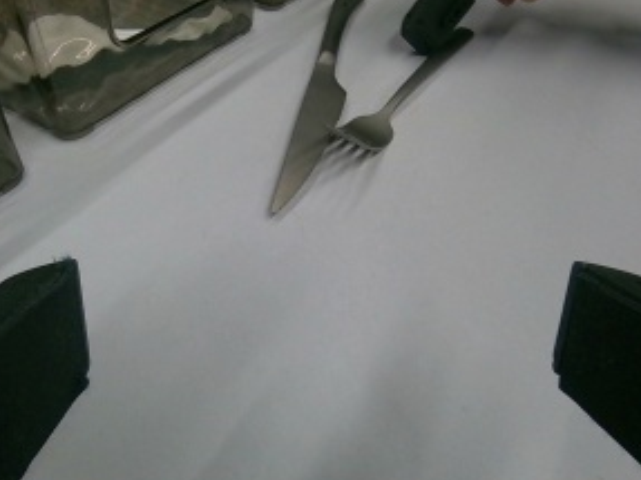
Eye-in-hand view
Can you tell how far the spot at (534,284) is from the camera? In cm, please. Digits only.
Answer: 19.5
Say which is nearer to the lens: the spot at (217,150) or the spot at (5,219).
Answer: spot at (5,219)
does the spot at (606,454) sit further than 30 centimetres away from the lens
Answer: nope
Compute the depth of the spot at (546,275) in camera coordinates. In cm, please. Digits only.
Answer: 19.9
I'm wondering how far the spot at (546,275) is from the spot at (255,478). In cm, please. Digits only.
Answer: 13.6
